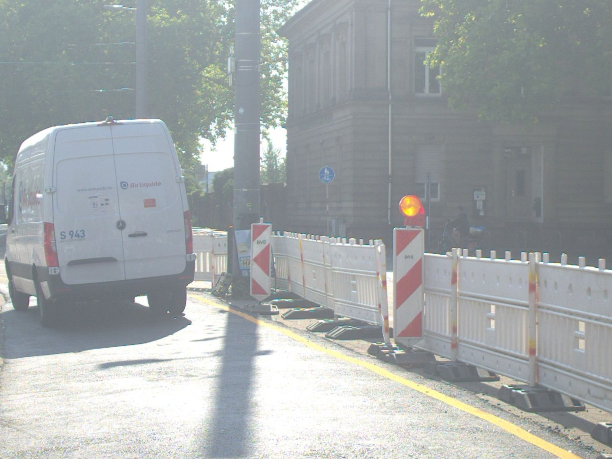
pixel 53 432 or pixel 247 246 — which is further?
pixel 247 246

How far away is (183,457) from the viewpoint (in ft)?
28.3

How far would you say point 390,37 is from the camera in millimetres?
54290

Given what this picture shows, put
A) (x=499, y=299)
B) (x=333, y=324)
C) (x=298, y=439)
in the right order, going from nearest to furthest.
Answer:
(x=298, y=439), (x=499, y=299), (x=333, y=324)

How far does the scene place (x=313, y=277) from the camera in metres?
22.9

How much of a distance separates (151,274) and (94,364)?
4.36 meters

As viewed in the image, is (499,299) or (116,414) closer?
(116,414)

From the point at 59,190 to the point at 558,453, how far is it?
37.1ft

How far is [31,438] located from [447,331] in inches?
196

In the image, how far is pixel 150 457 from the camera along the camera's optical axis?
872 cm

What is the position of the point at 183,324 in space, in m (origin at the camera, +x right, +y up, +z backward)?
(-1.58, -1.20, -19.10)

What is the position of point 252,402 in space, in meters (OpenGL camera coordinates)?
(-0.39, -1.25, -10.88)

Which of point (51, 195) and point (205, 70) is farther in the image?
point (205, 70)

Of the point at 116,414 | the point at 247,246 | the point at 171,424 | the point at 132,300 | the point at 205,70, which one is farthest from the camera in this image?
the point at 205,70

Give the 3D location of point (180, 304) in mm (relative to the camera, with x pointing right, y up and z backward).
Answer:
(-1681, -1002, -19990)

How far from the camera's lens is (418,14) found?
54504 millimetres

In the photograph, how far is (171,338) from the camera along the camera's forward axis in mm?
16774

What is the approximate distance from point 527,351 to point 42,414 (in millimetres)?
3768

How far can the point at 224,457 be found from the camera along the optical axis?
8441 mm

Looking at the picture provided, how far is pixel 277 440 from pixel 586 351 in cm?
249

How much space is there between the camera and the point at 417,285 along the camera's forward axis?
552 inches

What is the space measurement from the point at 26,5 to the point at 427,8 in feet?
77.1

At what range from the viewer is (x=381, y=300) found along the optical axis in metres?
17.7
